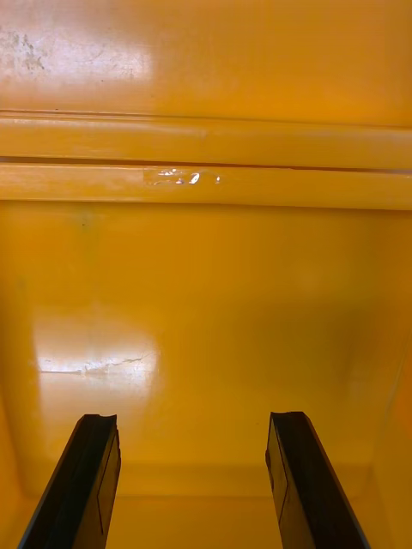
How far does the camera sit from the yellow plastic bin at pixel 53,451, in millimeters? 278 millimetres
